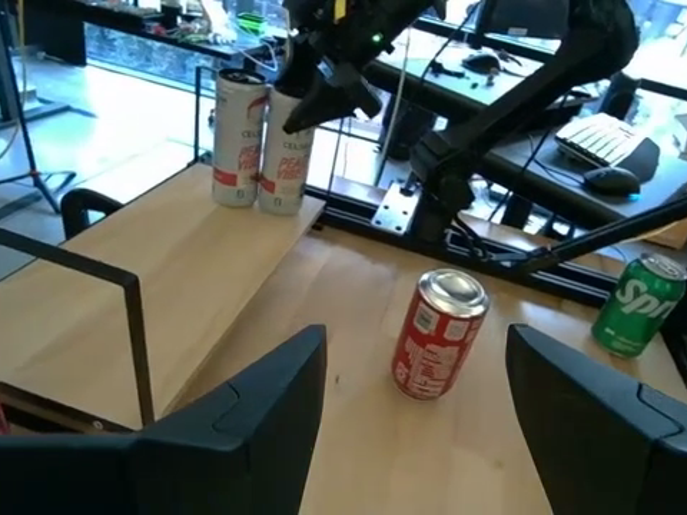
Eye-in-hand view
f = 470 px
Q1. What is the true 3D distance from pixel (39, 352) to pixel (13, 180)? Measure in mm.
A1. I'd say 2303 mm.

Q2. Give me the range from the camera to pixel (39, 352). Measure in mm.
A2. Its depth is about 364 mm.

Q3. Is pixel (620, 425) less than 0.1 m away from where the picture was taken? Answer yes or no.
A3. yes

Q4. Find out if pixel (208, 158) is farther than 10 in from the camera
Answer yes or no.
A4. yes

